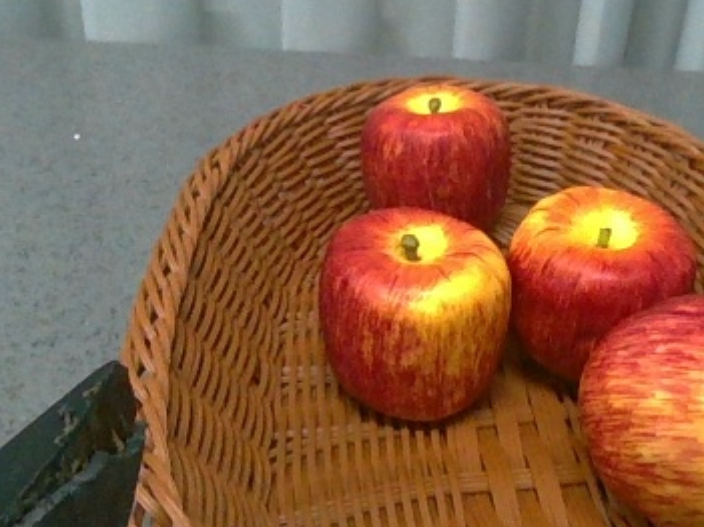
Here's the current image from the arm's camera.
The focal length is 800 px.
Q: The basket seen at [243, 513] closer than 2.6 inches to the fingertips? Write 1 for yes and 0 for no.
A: 0
